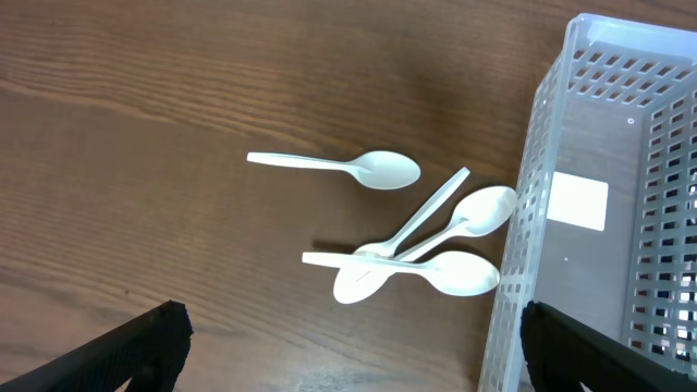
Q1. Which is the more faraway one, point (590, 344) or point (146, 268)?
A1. point (146, 268)

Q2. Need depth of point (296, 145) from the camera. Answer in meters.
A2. 0.351 m

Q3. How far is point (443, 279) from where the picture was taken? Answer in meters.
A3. 0.306 m

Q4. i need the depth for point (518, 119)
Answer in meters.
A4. 0.342 m

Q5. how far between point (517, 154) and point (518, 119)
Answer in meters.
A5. 0.036 m

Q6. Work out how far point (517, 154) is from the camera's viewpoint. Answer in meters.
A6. 0.334 m

